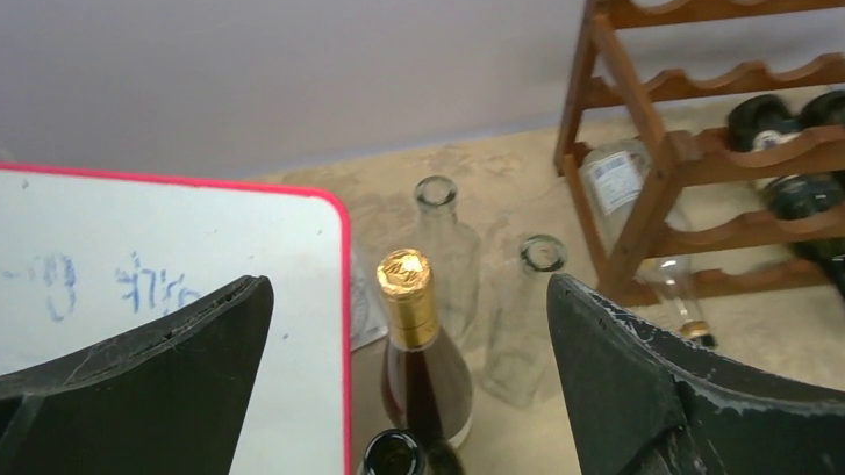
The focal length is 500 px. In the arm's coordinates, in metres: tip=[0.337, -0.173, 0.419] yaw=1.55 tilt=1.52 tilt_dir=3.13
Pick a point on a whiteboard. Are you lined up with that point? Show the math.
Whiteboard: pixel (79, 251)
Going straight down, the gripper lands at: (439, 452)
Offset right in the image ~ -0.295 m
Offset up in the image ~ 0.151 m
Image right, in the arm's axes = (cos(yaw), sin(yaw)) = (cos(1.55), sin(1.55)) = (0.021, 1.000)
Image up, in the arm's axes = (-sin(yaw), cos(yaw)) = (-1.000, 0.021)
Move = offset right * image right + offset up * image up = -0.295 * (0.021, 1.000) + 0.151 * (-1.000, 0.021) = (-0.157, -0.292) m
Target = tip + move = (0.337, -0.173) + (-0.157, -0.292) = (0.180, -0.465) m
Distance to move = sqrt((-0.157)**2 + (-0.292)**2) = 0.332 m
Lined up (within 0.02 m)? 0.332 >= 0.02, so no
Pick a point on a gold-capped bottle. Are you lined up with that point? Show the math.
Gold-capped bottle: pixel (428, 390)
Going straight down, the gripper lands at: (439, 452)
Offset right in the image ~ -0.008 m
Offset up in the image ~ 0.038 m
Image right, in the arm's axes = (cos(yaw), sin(yaw)) = (cos(1.55), sin(1.55)) = (0.021, 1.000)
Image up, in the arm's axes = (-sin(yaw), cos(yaw)) = (-1.000, 0.021)
Move = offset right * image right + offset up * image up = -0.008 * (0.021, 1.000) + 0.038 * (-1.000, 0.021) = (-0.038, -0.007) m
Target = tip + move = (0.337, -0.173) + (-0.038, -0.007) = (0.299, -0.180) m
Distance to move = sqrt((-0.038)**2 + (-0.007)**2) = 0.039 m
Lined up (within 0.02 m)? 0.039 >= 0.02, so no
